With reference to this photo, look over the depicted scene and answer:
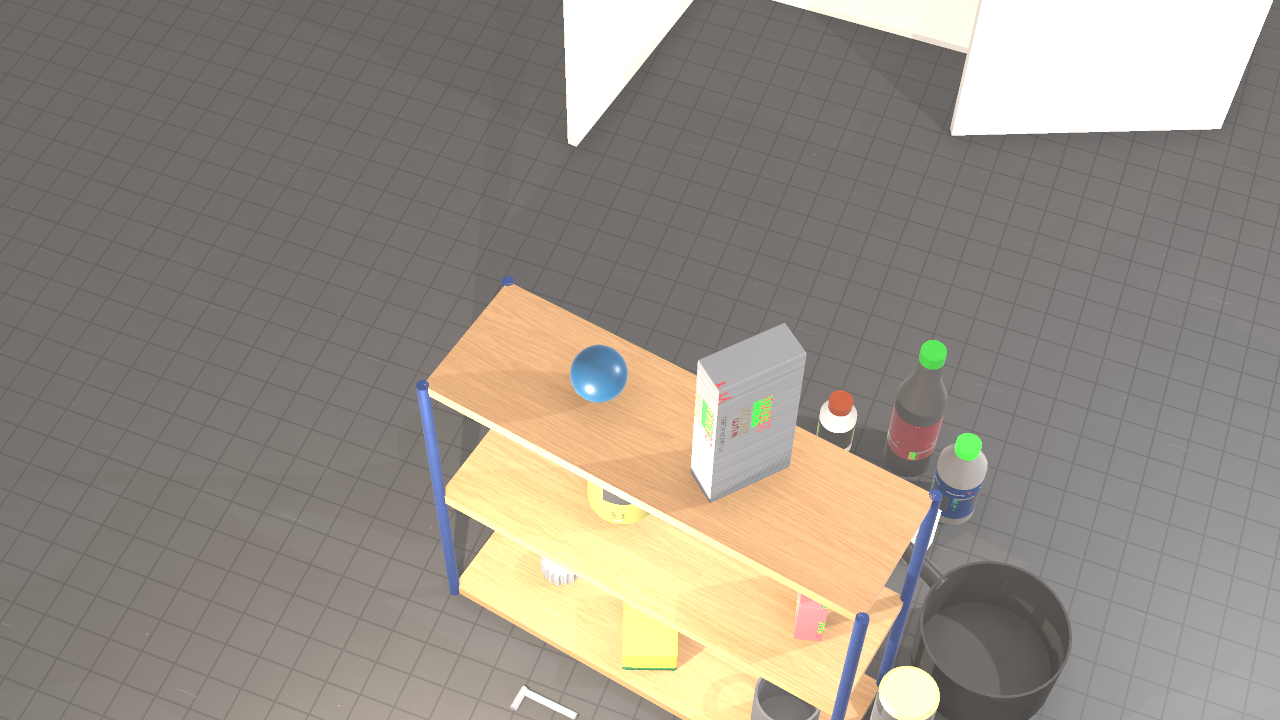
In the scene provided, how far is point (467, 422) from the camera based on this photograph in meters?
2.267

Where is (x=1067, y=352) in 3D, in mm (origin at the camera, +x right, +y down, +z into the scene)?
(560, -10, 2340)

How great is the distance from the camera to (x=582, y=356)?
173.2 cm

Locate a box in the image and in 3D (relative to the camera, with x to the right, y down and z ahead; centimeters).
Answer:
(746, 411), at (9.5, 4.6, 159.4)

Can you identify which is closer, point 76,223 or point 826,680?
point 826,680

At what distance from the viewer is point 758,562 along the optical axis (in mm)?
1662

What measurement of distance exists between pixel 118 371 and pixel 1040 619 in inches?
47.13

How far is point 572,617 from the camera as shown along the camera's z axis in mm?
2095

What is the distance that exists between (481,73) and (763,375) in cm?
119.2

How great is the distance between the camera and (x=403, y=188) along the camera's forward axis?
8.164 feet

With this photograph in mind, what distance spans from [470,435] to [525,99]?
580 mm

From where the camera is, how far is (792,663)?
1.834 m

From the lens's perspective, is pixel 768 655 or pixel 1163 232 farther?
pixel 1163 232

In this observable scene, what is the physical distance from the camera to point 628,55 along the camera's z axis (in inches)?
100.84

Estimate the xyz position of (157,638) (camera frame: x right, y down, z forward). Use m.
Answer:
(-0.565, 0.326, 2.090)

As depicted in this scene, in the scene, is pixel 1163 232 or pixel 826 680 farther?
pixel 1163 232

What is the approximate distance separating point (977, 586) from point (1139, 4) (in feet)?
2.701

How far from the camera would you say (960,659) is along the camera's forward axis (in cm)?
208.1
